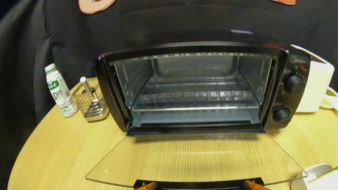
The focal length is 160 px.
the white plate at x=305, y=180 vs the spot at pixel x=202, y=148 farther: spot at pixel x=202, y=148
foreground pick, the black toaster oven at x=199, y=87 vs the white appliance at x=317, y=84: white appliance
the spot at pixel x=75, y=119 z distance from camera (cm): 42.3
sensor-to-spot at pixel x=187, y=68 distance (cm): 45.2
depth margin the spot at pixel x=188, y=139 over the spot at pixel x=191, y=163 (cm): 5.0
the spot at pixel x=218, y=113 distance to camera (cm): 29.1
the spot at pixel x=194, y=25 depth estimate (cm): 59.6
